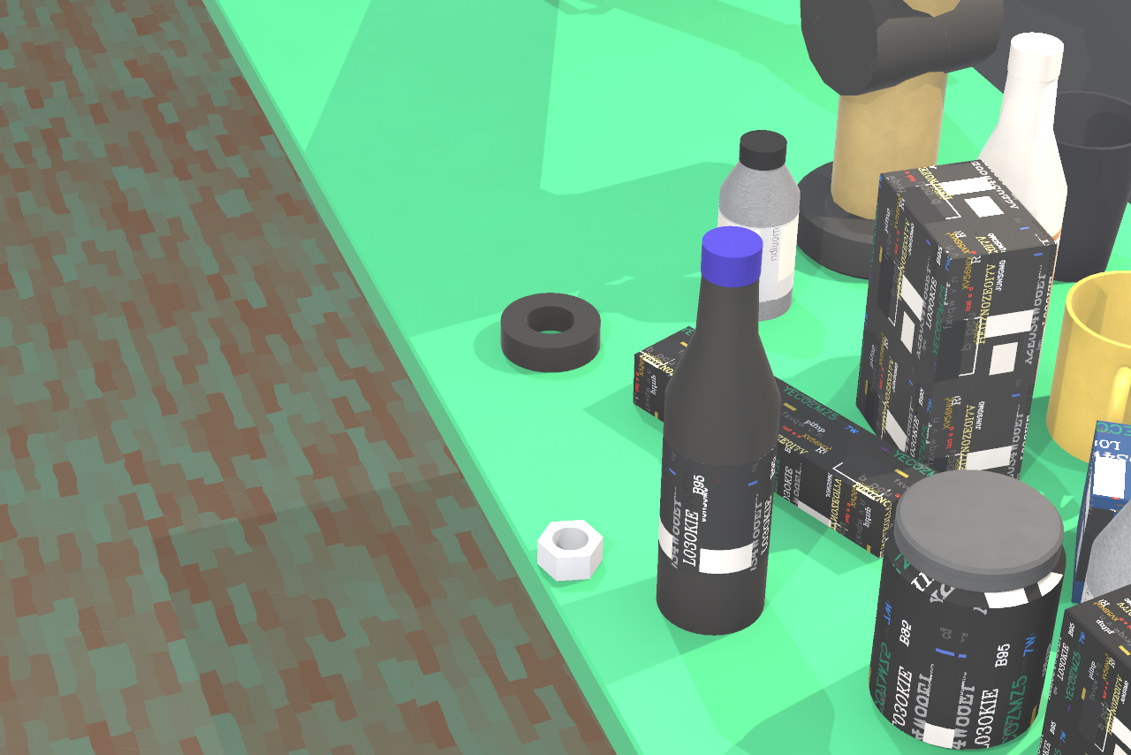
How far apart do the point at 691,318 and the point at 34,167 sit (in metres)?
2.048

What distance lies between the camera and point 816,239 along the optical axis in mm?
1470

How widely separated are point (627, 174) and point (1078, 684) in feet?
2.350

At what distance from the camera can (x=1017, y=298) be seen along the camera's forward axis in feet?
3.954

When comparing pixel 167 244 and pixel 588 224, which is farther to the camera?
pixel 167 244

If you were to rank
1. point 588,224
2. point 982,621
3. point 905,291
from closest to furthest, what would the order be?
point 982,621 < point 905,291 < point 588,224

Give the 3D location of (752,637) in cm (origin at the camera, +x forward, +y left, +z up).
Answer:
(117.1, -10.1, -14.1)

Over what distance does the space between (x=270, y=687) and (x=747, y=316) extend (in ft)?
4.505

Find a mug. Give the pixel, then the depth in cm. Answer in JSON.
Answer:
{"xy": [1092, 362], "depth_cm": 126.6}

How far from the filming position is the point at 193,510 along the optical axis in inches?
101.67

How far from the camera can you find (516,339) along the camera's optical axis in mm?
1371

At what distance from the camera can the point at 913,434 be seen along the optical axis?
4.147 feet

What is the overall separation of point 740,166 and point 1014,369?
245 mm

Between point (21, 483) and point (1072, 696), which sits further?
point (21, 483)

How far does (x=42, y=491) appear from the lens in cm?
261.0

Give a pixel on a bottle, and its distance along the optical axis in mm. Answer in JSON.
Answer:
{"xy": [719, 451], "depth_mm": 1101}

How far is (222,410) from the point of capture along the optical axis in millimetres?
2749

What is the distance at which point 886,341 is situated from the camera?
1282 millimetres

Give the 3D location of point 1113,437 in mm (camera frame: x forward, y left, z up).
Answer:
(1195, -303, -33)
